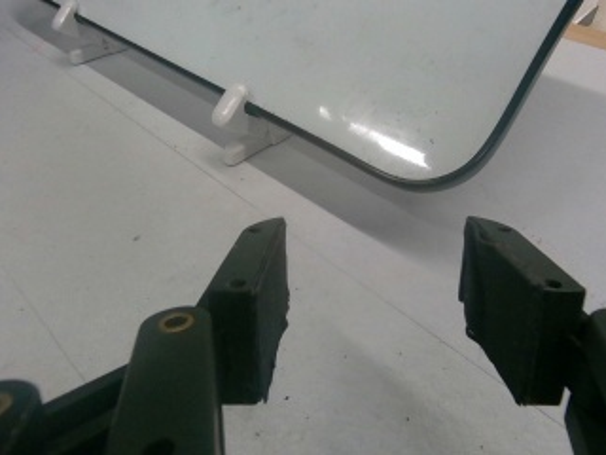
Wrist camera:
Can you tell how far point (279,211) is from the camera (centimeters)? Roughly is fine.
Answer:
approximately 19cm
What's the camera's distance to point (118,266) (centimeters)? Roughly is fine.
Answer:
approximately 18cm
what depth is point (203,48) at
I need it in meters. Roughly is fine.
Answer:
approximately 0.22m
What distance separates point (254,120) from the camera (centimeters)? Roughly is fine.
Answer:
approximately 21cm
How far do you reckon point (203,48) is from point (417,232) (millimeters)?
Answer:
approximately 147mm
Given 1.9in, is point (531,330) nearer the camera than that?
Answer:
nope
